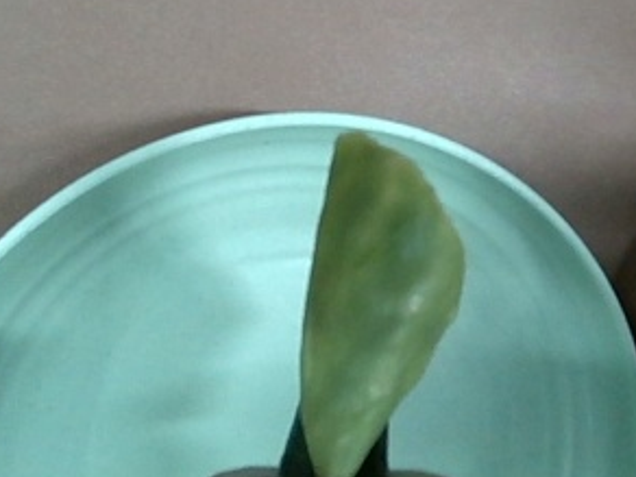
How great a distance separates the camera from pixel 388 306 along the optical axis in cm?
13.6

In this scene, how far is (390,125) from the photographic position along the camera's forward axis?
205mm

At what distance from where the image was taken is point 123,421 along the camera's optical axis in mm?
216

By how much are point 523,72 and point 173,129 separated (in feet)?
0.330

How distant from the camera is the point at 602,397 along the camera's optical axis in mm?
231

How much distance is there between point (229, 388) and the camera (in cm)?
22.1

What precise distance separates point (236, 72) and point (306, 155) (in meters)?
0.030

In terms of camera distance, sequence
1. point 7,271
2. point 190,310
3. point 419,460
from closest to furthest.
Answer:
point 7,271
point 190,310
point 419,460

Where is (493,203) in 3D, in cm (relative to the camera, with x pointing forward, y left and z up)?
(21.5, -4.5, 0.9)

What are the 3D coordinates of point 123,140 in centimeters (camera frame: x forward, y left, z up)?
(21.3, 4.8, 2.5)

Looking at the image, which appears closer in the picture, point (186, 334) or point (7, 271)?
point (7, 271)

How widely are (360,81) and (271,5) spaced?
3.1cm

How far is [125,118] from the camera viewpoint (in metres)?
0.213

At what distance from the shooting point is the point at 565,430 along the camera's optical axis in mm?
234

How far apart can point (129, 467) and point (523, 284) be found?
0.110m

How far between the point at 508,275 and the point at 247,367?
0.238 feet

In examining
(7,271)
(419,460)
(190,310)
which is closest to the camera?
(7,271)

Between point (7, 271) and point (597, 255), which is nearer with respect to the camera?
point (7, 271)

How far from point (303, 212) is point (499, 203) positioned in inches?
1.98

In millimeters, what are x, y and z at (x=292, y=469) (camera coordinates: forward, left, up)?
(137, 3, -35)

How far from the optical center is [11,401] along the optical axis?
20.5 centimetres

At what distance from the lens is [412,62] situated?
0.751ft

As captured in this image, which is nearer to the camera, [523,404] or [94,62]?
[94,62]
